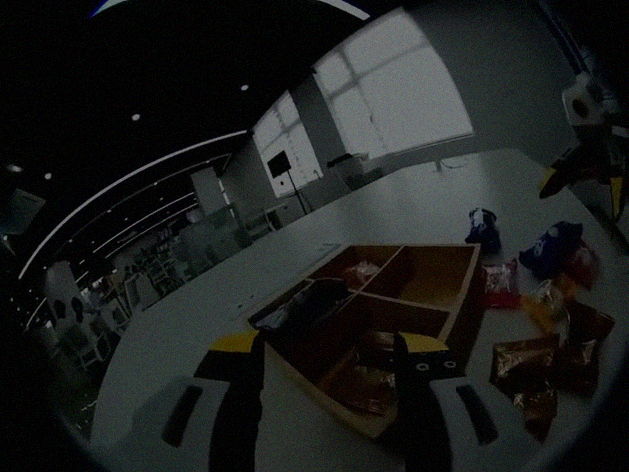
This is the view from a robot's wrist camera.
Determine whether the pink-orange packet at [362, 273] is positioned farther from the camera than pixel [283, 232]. No
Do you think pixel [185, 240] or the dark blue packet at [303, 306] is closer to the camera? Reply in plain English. The dark blue packet at [303, 306], it seems.
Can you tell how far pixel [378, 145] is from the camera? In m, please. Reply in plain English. Pixel [378, 145] sits about 2.396 m away.
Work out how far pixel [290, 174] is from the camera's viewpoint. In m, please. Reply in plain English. I'd estimate 3.477 m.
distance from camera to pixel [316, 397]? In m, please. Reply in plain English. The camera is 0.100 m from pixel [316, 397].
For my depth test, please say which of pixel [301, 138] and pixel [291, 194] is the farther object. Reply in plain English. I'd go with pixel [291, 194].
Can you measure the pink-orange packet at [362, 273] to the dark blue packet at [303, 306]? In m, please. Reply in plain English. Estimated: 0.111 m.
